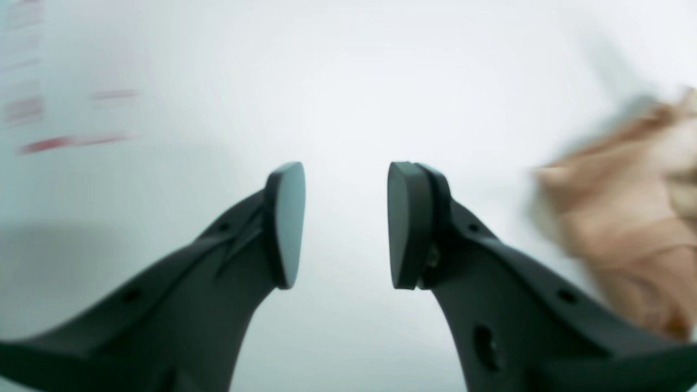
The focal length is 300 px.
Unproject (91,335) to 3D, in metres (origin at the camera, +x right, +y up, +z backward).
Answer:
(-0.043, -0.023, -0.048)

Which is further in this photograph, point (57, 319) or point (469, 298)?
point (57, 319)

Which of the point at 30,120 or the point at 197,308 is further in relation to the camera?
the point at 30,120

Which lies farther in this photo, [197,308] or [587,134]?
[587,134]

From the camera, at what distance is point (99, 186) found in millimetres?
240

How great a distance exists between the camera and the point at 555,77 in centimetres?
28.8

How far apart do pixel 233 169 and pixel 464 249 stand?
218 millimetres

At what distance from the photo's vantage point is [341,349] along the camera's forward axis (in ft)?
0.761

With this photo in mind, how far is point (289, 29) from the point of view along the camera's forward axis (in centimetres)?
27.5

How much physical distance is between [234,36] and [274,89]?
0.210 feet

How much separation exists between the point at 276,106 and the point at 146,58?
123 mm

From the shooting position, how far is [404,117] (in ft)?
0.884

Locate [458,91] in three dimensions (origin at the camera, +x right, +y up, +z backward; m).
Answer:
(0.098, 0.101, -0.278)

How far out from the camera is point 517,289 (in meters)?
0.063

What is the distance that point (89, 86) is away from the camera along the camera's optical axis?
0.251 meters

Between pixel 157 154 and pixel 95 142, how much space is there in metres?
0.052

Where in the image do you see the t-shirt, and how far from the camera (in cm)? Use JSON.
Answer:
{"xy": [626, 218], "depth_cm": 26.3}

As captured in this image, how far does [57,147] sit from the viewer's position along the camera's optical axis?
0.241 m
